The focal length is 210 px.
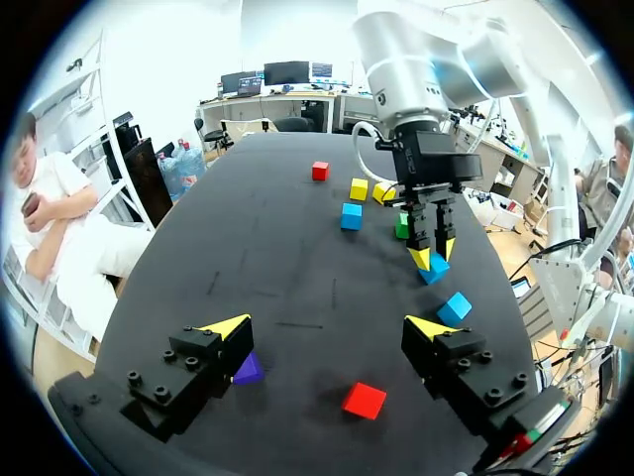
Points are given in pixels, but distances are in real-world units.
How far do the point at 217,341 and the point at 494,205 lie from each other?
2.234m

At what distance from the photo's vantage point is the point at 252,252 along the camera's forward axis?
0.295 metres

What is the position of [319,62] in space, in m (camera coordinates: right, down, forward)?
(-0.094, -2.333, 1.961)

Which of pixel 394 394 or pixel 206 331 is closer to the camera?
pixel 206 331

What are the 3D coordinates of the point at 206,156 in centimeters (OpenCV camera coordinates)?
(-161.4, -116.3, 229.4)

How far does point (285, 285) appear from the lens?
262 mm

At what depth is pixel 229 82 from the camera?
6.464 ft

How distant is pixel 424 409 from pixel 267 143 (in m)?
0.737

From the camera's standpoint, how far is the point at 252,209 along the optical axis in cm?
36.4

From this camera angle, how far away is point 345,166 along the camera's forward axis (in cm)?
50.0

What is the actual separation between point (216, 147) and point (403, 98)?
8.923 ft

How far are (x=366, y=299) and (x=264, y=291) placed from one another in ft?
0.426

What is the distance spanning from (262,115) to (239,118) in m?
0.386

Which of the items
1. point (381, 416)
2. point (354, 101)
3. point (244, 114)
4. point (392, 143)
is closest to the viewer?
point (381, 416)

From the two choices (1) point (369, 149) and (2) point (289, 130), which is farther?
(2) point (289, 130)

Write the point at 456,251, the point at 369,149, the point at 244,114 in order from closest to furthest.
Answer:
the point at 456,251
the point at 369,149
the point at 244,114

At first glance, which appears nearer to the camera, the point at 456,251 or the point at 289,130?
the point at 456,251

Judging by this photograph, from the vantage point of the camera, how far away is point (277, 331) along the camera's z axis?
21.8 cm

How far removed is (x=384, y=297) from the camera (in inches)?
10.07

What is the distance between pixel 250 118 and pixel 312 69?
1.196 meters

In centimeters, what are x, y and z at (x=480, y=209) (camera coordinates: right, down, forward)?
(141.0, -30.2, 151.2)

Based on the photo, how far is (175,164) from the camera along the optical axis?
1453 millimetres

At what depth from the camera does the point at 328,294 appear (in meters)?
0.257
